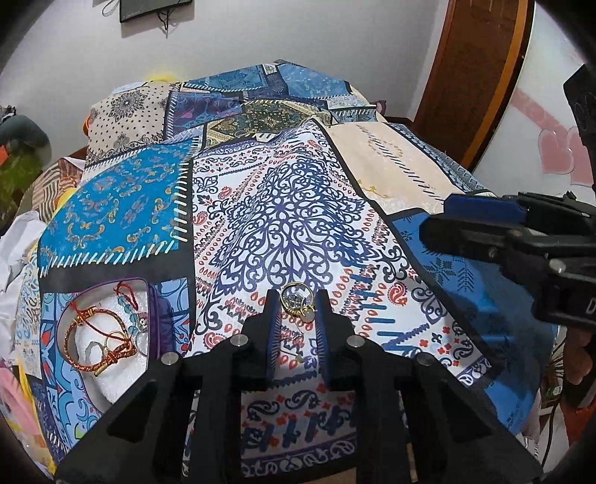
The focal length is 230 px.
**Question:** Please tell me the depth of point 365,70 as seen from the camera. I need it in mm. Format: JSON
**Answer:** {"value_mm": 1341}

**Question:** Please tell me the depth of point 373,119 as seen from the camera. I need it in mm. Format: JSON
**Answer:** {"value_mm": 507}

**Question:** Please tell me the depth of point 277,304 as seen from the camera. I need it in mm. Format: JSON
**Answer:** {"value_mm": 104}

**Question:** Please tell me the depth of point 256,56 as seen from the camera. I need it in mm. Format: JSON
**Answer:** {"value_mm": 1036}

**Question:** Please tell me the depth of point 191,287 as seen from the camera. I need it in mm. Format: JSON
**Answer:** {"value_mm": 163}

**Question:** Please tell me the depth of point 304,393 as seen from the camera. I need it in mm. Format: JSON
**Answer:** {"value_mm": 89}

